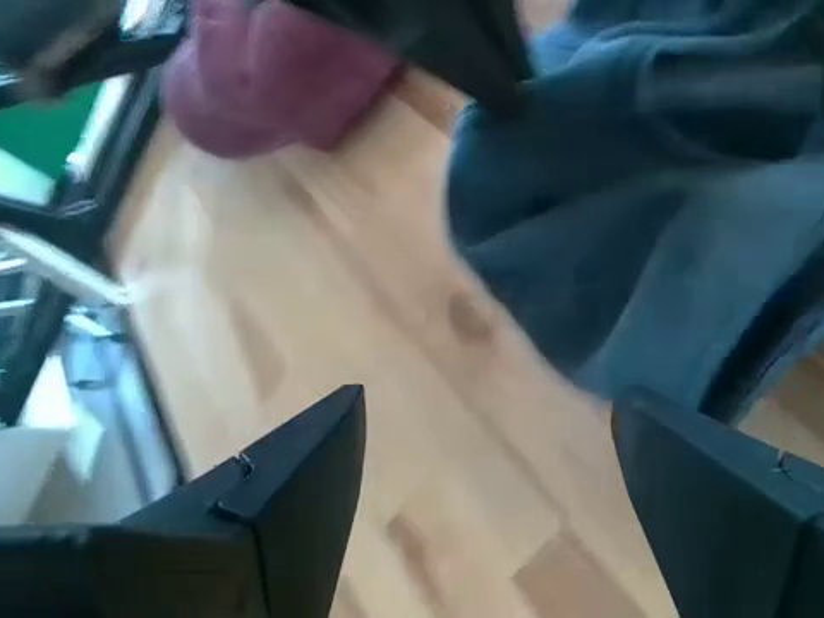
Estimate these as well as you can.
- Where is the cloth at <277, 78> relative to my fingertips, in my own frame?
- It's 4.4 inches left, 2.8 inches up and 10.0 inches forward.
